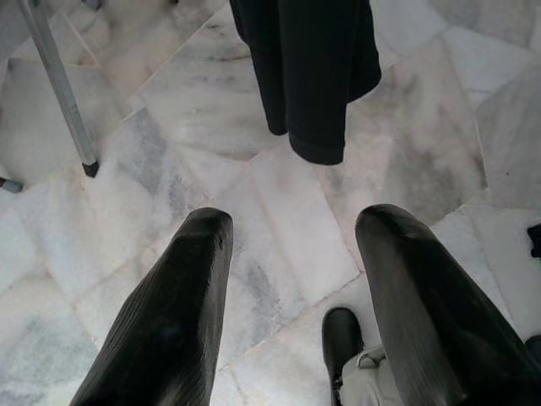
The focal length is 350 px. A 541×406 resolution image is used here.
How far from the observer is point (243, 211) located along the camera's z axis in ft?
2.259

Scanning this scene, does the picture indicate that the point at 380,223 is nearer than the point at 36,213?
Yes

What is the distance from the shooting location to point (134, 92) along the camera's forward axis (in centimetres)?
75.5

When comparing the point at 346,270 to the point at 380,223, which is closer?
the point at 380,223

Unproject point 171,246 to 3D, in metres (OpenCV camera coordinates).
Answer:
(-0.022, 0.009, 0.075)

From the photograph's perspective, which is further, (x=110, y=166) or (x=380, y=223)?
(x=110, y=166)

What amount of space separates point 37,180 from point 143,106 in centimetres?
28.2

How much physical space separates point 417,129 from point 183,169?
48.1 centimetres

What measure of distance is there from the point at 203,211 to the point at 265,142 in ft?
2.058

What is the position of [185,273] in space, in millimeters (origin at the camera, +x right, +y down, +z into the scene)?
(-16, 13, 64)

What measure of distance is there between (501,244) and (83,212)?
830 mm

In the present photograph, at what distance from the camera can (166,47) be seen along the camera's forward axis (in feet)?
2.517

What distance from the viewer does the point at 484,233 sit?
639 millimetres

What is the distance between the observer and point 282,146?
0.701 meters

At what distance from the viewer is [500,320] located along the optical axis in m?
0.062

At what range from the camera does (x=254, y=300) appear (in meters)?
0.660

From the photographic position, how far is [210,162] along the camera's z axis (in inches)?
27.96

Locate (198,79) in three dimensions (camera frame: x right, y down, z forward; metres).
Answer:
(-0.160, -0.275, 0.745)

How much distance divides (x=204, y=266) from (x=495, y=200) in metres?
0.727

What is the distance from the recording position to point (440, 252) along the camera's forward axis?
0.235 ft

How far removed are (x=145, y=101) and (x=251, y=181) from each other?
0.298 m
